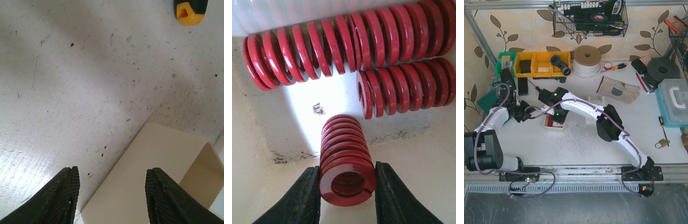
how far to the yellow-tipped tool handle at 189,10 from gripper tips in each direction
[inches] Roughly is fine.
Answer:
3 in right, 3 in up, 5 in forward
Please check if the fingers are aligned to the cream hollow block at 134,178 within 1 in.
Answer:
No
Depth estimate for the cream hollow block at 134,178, please. [inches] Roughly is fine.
Answer:
Roughly 7 in
